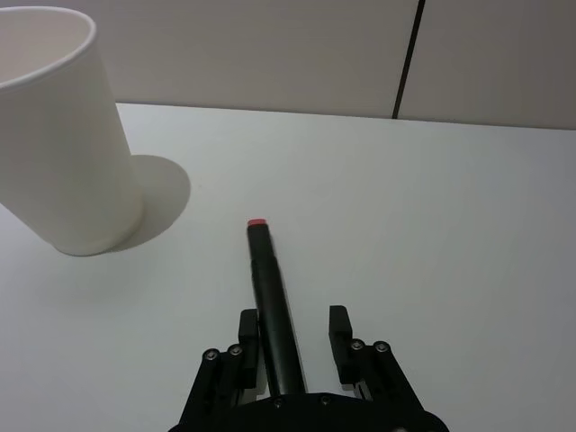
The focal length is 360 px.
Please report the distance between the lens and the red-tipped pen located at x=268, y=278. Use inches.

6.7 inches.

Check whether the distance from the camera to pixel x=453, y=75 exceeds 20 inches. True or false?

False.

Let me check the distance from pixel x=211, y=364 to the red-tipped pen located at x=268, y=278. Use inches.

1.8 inches.

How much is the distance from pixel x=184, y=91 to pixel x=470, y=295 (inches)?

11.1 inches.

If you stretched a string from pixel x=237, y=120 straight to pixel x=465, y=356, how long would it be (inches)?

9.8 inches.

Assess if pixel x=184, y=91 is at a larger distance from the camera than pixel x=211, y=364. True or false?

True.

